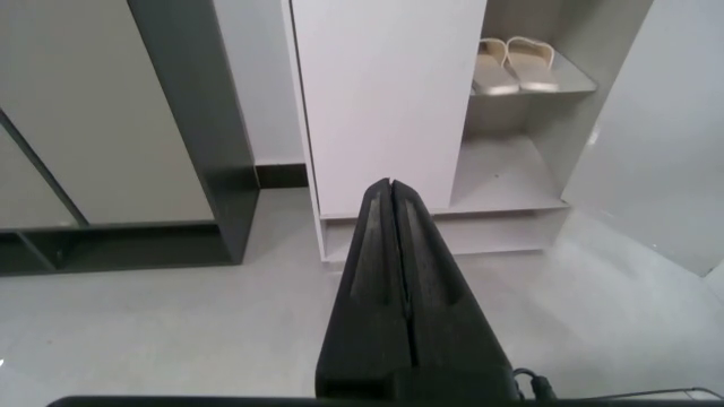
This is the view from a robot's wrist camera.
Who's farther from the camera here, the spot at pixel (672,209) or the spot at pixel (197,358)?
the spot at pixel (197,358)
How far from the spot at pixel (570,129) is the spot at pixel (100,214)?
approx. 948 millimeters
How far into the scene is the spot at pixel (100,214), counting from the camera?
approx. 731 millimeters
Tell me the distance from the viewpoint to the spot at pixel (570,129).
approx. 749 millimeters
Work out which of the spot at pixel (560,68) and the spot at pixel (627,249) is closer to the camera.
the spot at pixel (560,68)
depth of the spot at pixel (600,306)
approx. 780 millimeters
